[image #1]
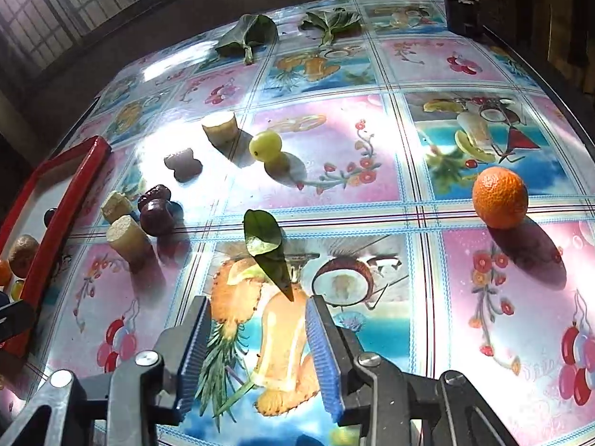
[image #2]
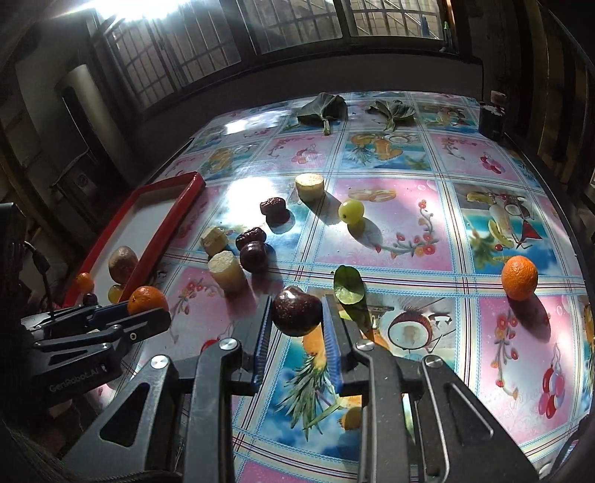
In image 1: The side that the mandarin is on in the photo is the right.
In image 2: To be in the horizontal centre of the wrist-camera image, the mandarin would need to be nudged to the right.
